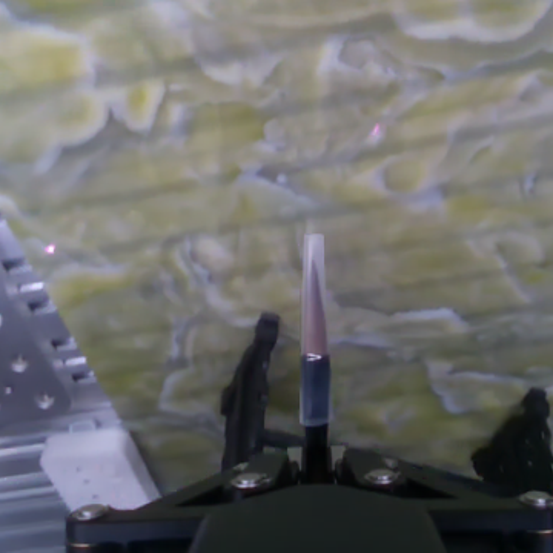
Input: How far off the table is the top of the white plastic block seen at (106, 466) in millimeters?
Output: 27 mm
